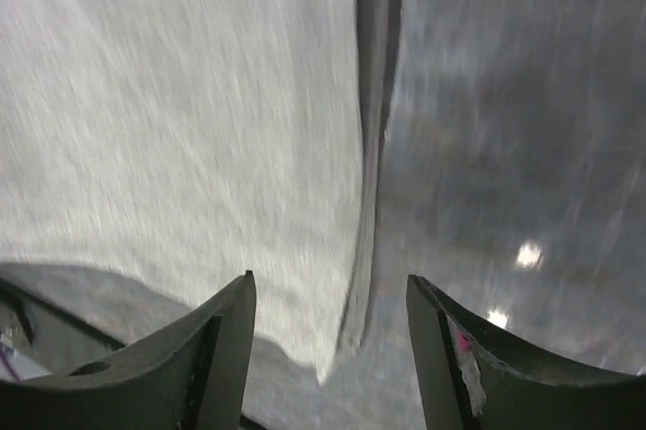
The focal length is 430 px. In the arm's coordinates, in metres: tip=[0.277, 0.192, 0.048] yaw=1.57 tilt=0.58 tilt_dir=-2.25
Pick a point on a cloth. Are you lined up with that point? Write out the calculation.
Cloth: pixel (174, 118)
Where the gripper would land: (372, 236)
Gap right in the picture ≈ -0.096 m
Gap up in the picture ≈ 0.039 m
Picture right, in the arm's axes = (cos(yaw), sin(yaw)) = (cos(1.57), sin(1.57)) = (0.001, 1.000)
Picture up, in the arm's axes = (-sin(yaw), cos(yaw)) = (-1.000, 0.001)
Move = gap right × picture right + gap up × picture up = -0.096 × (0.001, 1.000) + 0.039 × (-1.000, 0.001) = (-0.039, -0.096) m
Target = tip + move = (0.277, 0.192) + (-0.039, -0.096) = (0.238, 0.096) m
Distance to move = √((-0.039)² + (-0.096)²) = 0.104 m
Lined up (within 0.02 m)? 0.104 ≥ 0.02, so no
